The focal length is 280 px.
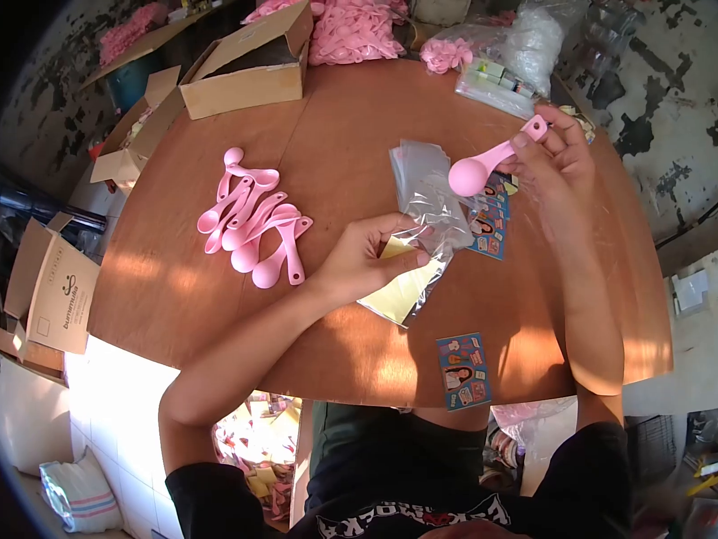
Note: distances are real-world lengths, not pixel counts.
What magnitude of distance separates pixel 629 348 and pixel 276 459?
42.46 inches

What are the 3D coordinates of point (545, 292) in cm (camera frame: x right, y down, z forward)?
(27.7, 3.4, 34.7)

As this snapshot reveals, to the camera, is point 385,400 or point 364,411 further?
point 364,411

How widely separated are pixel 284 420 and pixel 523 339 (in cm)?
78.3

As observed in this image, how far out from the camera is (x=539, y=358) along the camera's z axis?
1.012ft

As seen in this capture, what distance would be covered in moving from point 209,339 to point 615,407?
1.604 feet

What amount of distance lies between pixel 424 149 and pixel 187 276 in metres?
0.410

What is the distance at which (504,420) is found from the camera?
52.4cm

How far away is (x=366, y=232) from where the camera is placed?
267mm

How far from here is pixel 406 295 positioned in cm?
30.5

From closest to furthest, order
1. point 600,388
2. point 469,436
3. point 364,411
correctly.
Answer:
1. point 600,388
2. point 469,436
3. point 364,411

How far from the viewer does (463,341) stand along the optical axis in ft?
1.045

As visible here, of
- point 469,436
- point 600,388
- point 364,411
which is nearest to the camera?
point 600,388

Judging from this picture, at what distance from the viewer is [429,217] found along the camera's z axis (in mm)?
264

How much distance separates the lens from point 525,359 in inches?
12.15

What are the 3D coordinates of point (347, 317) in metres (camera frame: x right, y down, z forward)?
(-0.014, 0.056, 0.327)

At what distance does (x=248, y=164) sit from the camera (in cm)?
41.6

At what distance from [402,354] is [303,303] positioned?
13.0cm

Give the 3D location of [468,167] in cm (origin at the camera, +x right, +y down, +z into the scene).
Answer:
(9.5, -9.2, 22.2)

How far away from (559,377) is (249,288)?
444 mm

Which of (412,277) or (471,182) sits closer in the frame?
(471,182)

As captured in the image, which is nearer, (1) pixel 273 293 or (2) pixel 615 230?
(1) pixel 273 293

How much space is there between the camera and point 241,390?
260 millimetres
